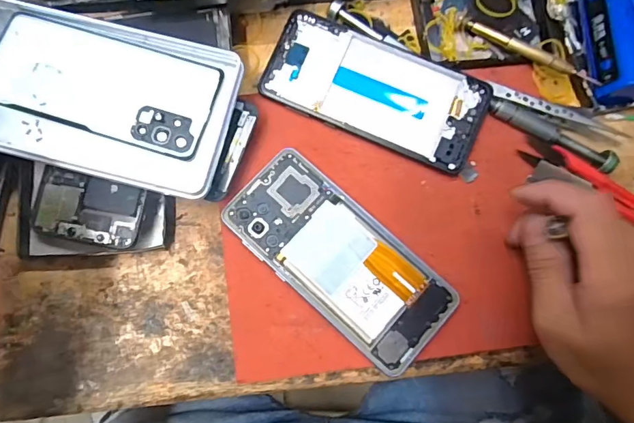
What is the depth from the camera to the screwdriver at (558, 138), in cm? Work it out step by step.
Opposite edges: (491, 103), (617, 165)
Physical size across the view ≈ 10.2 cm
Size in pixels = sqrt((617 - 491)^2 + (165 - 103)^2) = 140 px
Focal length ≈ 460 px
Distance from the camera = focal length * physical size / size in pixels = 460 * 10.2 / 140 = 33.5 cm
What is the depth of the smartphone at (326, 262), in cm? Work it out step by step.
Opposite edges: (252, 180), (429, 340)
Physical size across the view ≈ 16.2 cm
Size in pixels = sqrt((429 - 252)^2 + (340 - 180)^2) = 239 px
Distance from the camera = focal length * physical size / size in pixels = 460 * 16.2 / 239 = 31.2 cm
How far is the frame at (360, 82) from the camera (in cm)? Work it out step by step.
Opposite edges: (275, 48), (478, 134)
Physical size across the view ≈ 16.1 cm
Size in pixels = sqrt((478 - 275)^2 + (134 - 48)^2) = 220 px
Distance from the camera = focal length * physical size / size in pixels = 460 * 16.1 / 220 = 33.7 cm
